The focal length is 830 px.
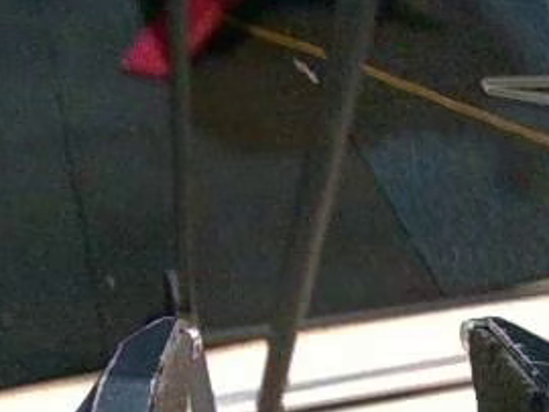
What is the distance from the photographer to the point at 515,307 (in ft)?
3.556

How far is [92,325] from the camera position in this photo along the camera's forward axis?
1.019 metres

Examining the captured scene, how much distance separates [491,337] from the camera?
104 millimetres

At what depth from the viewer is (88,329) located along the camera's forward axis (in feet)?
3.326

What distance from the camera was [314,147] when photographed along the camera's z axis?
1.315ft
